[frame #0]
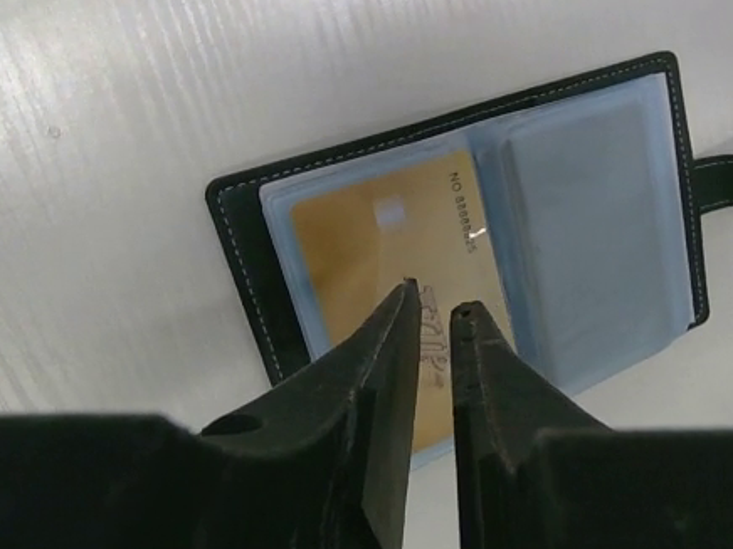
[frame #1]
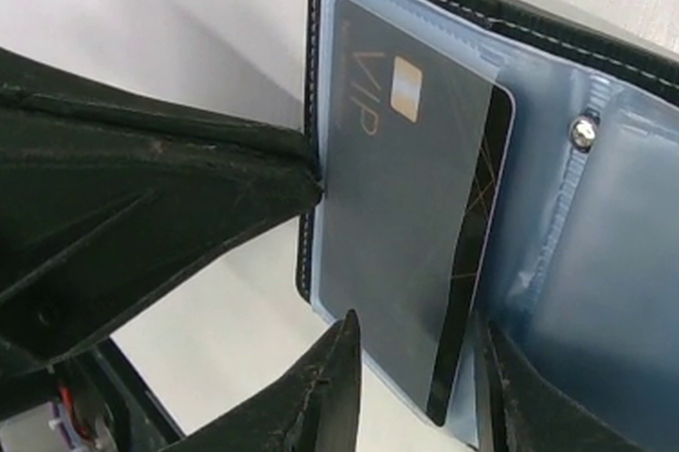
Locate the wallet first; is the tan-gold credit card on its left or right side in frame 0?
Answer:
Left.
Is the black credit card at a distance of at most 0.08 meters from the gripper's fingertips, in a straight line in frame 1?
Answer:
Yes.
